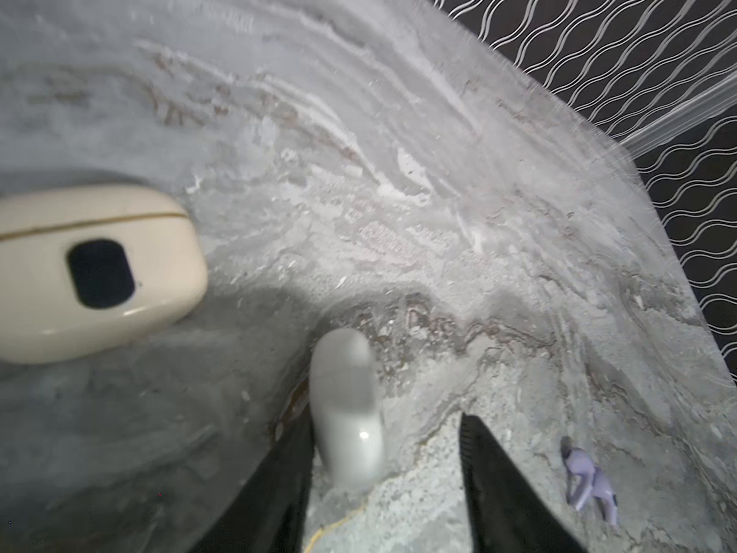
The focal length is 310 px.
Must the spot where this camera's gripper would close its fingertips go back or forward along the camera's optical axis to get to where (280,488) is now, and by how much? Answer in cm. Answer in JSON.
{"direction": "back", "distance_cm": 1.9}

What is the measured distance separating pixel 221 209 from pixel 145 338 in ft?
0.18

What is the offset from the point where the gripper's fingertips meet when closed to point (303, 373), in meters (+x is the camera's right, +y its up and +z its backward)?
(-0.033, 0.008, -0.037)

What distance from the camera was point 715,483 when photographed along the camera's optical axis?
0.32 meters

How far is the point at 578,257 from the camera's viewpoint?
1.022 feet

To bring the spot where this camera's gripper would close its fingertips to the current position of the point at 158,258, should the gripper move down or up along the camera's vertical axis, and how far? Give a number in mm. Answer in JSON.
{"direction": "up", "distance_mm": 51}

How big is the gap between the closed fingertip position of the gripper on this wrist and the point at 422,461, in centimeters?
6.7

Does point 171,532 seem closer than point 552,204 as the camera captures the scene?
Yes

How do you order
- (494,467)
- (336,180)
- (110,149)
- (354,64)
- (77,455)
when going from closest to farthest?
(494,467), (77,455), (110,149), (336,180), (354,64)

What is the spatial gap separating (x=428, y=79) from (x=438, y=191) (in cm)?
11.2

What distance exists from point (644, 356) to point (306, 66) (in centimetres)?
42.0

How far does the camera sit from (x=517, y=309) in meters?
0.23

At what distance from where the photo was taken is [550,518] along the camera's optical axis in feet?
0.20

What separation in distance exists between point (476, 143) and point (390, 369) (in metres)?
0.22

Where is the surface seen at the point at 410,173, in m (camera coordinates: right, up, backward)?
(0.030, 0.068, -0.209)

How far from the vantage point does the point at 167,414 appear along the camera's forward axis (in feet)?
0.35

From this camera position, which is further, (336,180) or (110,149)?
(336,180)

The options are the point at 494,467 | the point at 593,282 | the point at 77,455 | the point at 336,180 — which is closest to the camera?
the point at 494,467

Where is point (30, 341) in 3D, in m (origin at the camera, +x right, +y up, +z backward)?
(-0.085, -0.015, -0.085)

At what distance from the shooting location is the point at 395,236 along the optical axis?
18.4 centimetres

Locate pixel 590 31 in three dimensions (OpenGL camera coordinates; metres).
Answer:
(0.325, 0.333, -0.408)

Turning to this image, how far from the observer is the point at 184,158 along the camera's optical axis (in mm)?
135

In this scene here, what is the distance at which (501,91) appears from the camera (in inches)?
13.47

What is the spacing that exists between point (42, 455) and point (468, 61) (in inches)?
15.80

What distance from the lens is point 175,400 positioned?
110 mm

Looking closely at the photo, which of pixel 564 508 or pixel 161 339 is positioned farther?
pixel 564 508

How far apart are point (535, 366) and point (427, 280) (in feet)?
0.35
